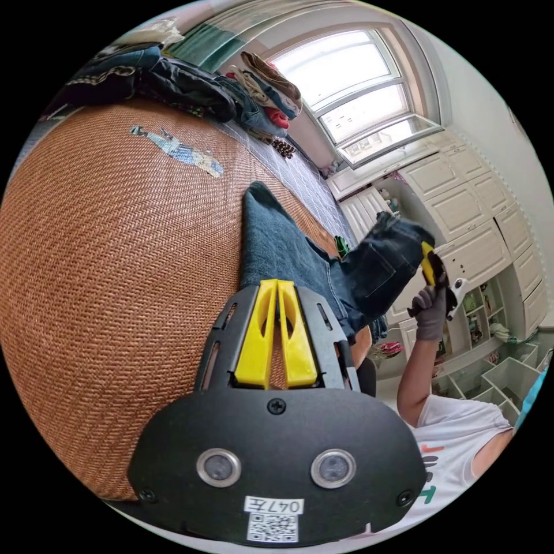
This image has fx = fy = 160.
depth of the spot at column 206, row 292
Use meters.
0.215 meters
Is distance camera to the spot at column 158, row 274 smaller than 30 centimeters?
yes
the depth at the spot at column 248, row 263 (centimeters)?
28.4 centimeters
